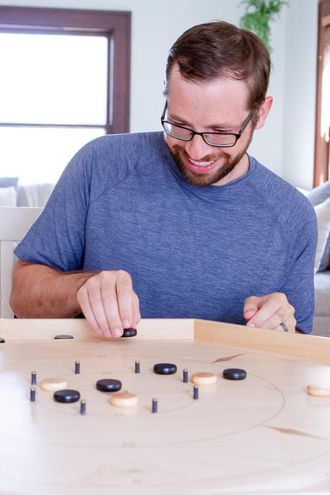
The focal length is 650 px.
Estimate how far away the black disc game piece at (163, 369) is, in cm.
93.2
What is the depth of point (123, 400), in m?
0.780
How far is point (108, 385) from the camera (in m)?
0.833
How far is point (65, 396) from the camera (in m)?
0.788
